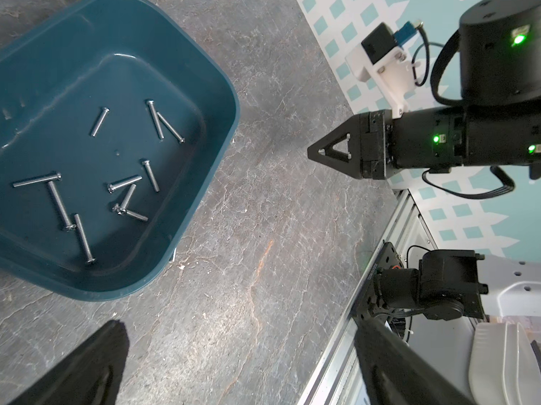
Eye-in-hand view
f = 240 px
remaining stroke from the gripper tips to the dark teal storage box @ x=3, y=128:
0.132m
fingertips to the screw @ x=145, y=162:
left 0.098m; up 0.005m; forward 0.181m
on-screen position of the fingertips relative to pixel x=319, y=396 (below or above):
above
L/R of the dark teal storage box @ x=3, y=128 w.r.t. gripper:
left
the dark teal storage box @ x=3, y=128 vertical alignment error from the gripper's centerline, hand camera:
up 0.049m
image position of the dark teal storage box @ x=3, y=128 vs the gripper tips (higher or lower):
higher
